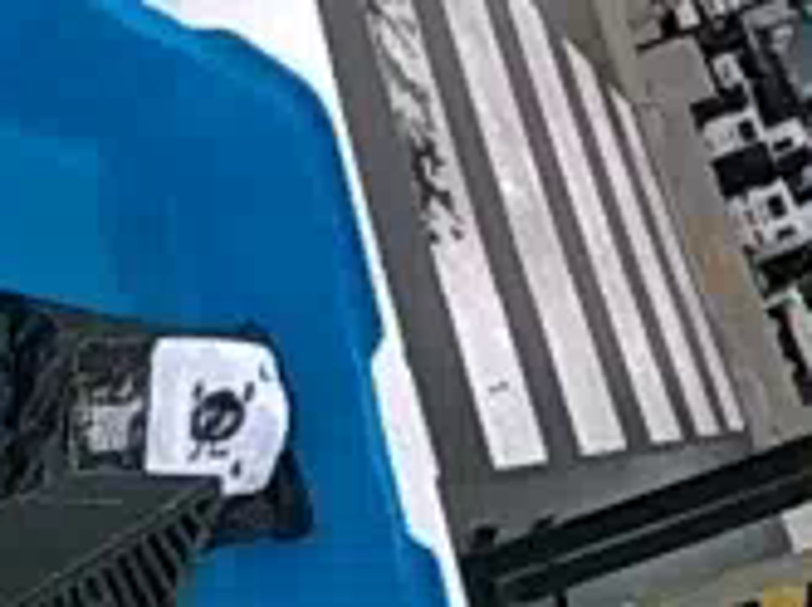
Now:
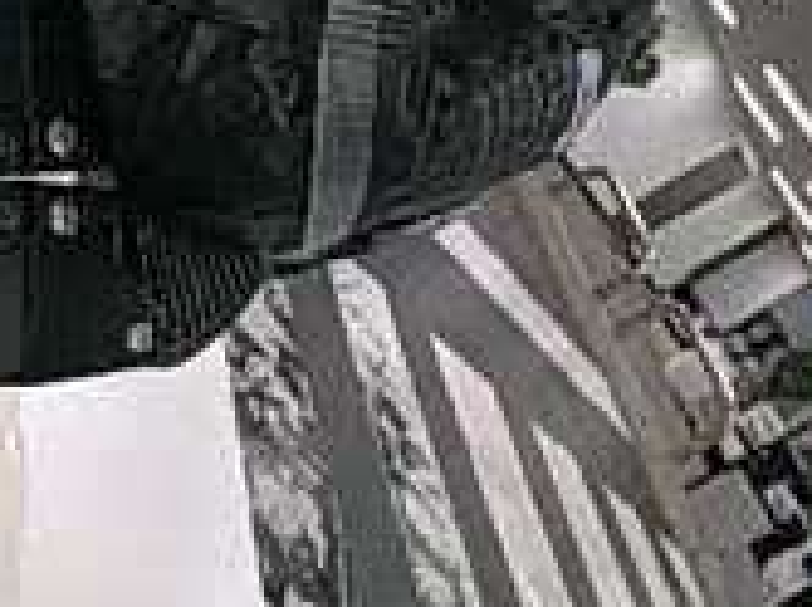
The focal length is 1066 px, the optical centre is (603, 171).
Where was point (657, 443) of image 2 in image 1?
[616, 3]
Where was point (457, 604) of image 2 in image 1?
[425, 123]
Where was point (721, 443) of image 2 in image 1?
[677, 10]
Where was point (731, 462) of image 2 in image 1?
[684, 29]
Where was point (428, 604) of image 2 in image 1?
[399, 118]
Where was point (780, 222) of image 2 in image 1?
out of view
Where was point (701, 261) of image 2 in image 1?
out of view
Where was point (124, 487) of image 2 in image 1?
out of view
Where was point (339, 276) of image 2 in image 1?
out of view
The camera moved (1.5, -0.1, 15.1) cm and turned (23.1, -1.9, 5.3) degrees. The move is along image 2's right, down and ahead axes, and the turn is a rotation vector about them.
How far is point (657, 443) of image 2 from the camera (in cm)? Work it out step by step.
Same point in image 1: (616, 3)
Lens distortion: small
With the camera's turn undone = (616, 3) rotated by (-23.1, 1.9, -5.3) degrees = (657, 437)
Shift in y = 437 − 443 = -6 px, too small to triangulate
Depth ≈ 727.1 cm
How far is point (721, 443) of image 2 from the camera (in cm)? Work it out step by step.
Same point in image 1: (677, 10)
Lens distortion: small
With the camera's turn undone = (677, 10) rotated by (-23.1, 1.9, -5.3) degrees = (720, 438)
Shift in y = 438 − 443 = -5 px, too small to triangulate
Depth ≈ 814.7 cm
